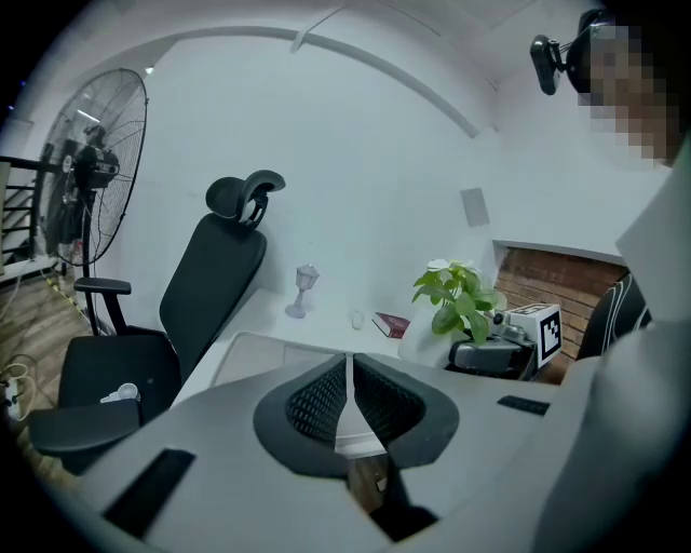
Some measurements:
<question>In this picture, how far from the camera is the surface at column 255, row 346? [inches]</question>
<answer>about 11.8in</answer>
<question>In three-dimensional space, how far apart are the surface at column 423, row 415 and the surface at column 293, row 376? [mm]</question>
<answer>about 62mm</answer>
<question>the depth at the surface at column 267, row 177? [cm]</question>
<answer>about 31.9cm</answer>
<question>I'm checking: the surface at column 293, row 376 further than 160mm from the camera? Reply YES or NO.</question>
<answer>NO</answer>
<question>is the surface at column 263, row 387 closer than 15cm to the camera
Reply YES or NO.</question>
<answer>YES</answer>
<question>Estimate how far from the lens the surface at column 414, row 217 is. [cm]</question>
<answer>about 75.1cm</answer>
